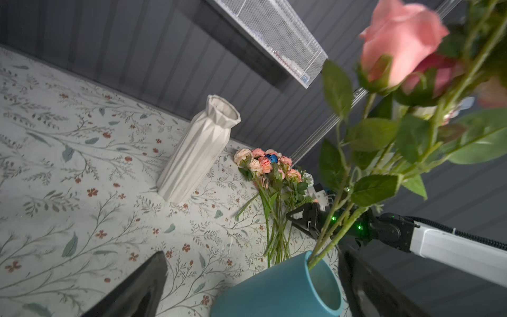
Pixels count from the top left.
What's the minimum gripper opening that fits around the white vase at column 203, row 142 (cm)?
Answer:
7.5cm
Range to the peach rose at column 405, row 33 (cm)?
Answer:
13.0cm
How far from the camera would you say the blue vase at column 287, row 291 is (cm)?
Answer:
22.3cm
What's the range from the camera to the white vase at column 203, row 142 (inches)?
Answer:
12.8in
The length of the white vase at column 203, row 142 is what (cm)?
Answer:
24.4cm
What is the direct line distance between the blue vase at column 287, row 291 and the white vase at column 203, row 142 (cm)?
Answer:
24.9cm
